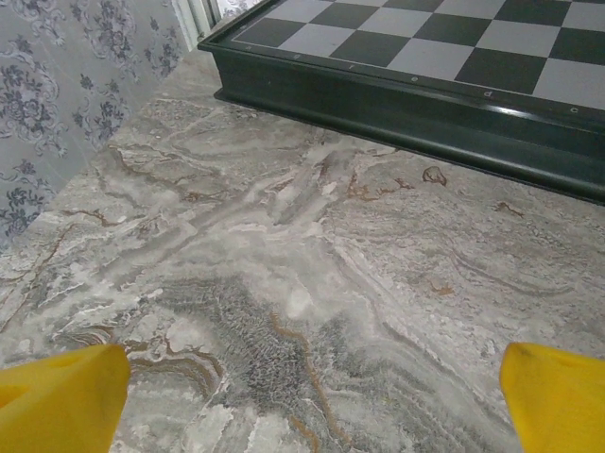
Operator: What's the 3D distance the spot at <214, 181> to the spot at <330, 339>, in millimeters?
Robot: It comes to 126 mm.
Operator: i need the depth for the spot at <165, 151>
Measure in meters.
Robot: Somewhere near 0.258 m.
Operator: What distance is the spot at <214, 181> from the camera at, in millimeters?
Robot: About 233 mm.
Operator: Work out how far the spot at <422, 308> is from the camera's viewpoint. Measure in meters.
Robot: About 0.163 m.
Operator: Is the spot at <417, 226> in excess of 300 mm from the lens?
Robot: nope
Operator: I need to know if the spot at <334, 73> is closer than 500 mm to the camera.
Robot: yep
